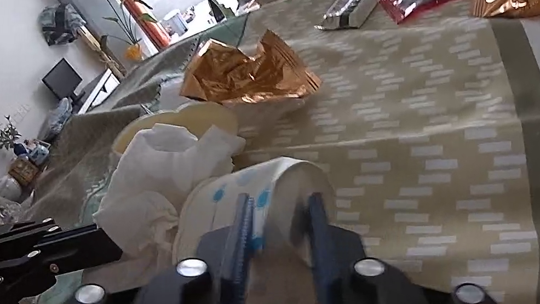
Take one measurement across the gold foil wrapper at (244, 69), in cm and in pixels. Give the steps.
Real size ≈ 8.7 cm
Opposite edges: (184, 78), (302, 61)
Size in pixels = √((302 − 184)² + (78 − 61)²) = 119 px
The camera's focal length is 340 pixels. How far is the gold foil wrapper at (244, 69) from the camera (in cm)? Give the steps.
Distance = focal length × real size ÷ size in pixels = 340 × 8.7 ÷ 119 = 24.9 cm
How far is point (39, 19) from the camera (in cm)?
251.8
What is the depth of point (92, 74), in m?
2.981
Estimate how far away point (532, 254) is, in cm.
9.1
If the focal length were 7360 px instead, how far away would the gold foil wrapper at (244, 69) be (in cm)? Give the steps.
Distance = focal length × real size ÷ size in pixels = 7360 × 8.7 ÷ 119 = 538.1 cm
